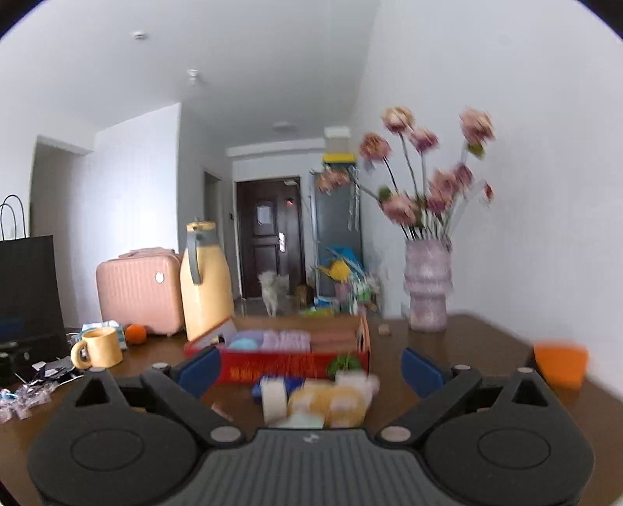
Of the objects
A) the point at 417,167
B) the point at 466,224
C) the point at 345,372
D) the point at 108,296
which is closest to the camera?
the point at 345,372

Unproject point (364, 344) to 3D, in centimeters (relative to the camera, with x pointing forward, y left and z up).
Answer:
(48.8, -9.0, -11.1)

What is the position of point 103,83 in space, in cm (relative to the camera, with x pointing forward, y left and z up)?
(177.0, 204.0, 191.9)

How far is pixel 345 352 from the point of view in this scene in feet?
1.47

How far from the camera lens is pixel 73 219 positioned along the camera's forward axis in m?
2.79

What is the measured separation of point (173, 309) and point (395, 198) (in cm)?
64.1

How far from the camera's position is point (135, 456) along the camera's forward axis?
4.5 centimetres

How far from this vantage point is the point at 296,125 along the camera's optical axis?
3774 millimetres

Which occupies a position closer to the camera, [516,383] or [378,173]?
[516,383]

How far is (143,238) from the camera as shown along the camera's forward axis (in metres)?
2.82

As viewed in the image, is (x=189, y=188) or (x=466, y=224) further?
(x=189, y=188)

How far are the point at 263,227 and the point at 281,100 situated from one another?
2.45m

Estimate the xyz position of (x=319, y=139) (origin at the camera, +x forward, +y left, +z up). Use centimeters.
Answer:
(443.9, -12.7, 233.2)

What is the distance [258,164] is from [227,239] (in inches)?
58.72

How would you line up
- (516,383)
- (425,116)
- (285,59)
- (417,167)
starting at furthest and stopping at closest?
(285,59) → (417,167) → (425,116) → (516,383)

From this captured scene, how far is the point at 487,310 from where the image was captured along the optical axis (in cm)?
75.2

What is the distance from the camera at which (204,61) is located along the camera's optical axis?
1.94m

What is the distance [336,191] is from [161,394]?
3.35m

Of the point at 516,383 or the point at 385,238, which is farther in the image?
the point at 385,238

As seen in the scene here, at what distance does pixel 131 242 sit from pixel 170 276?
2704mm

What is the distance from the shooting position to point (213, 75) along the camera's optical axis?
2217 millimetres

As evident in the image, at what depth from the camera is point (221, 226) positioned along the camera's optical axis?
4365mm

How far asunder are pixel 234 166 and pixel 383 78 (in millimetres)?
3864
